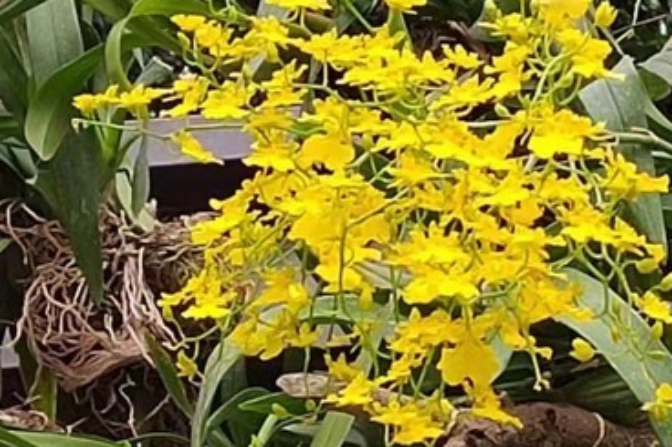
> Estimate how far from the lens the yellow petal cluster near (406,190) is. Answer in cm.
That's 111.3 cm.
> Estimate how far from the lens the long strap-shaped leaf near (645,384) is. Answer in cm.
That's 121.9 cm.
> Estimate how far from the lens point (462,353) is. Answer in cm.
That's 110.9 cm.
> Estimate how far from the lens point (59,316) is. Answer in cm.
That's 147.9 cm.
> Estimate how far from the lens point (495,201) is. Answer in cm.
That's 107.1 cm.
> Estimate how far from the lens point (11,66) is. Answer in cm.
That's 147.8 cm.
